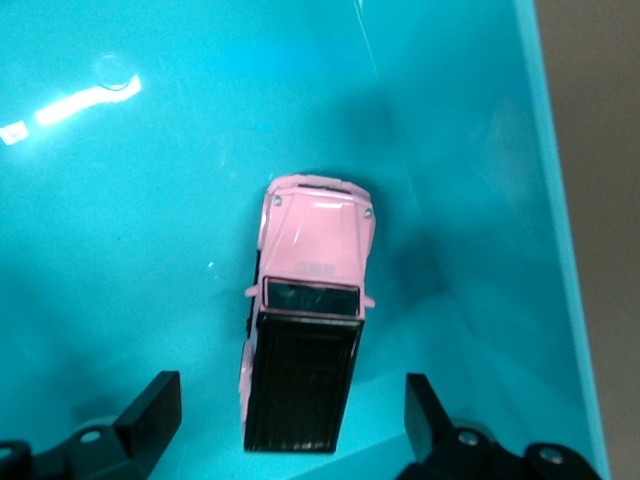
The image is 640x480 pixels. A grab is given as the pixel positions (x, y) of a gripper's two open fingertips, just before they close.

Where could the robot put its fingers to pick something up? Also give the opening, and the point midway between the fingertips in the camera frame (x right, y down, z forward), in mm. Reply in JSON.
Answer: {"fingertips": [[233, 300], [371, 316]], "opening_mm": 66, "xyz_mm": [-8, 32, 184]}

